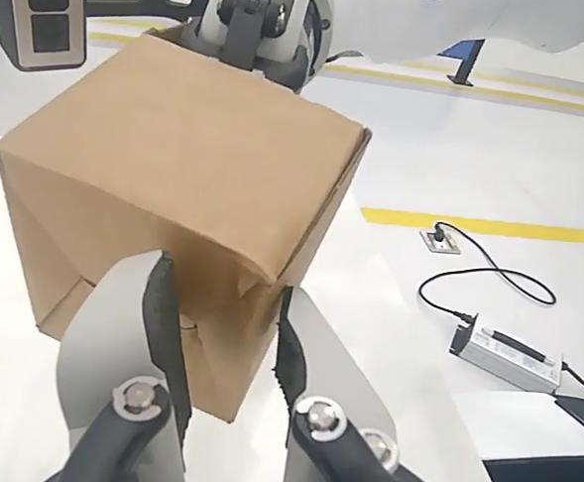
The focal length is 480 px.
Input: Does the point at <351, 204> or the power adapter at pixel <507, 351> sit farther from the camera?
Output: power adapter at pixel <507, 351>
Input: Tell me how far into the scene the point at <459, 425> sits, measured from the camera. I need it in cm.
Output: 40.9
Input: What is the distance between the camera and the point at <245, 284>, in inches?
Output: 4.4
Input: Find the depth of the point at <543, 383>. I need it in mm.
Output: 1245
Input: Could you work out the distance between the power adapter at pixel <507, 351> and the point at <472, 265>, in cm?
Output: 46.4
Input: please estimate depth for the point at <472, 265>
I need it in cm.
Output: 170.5
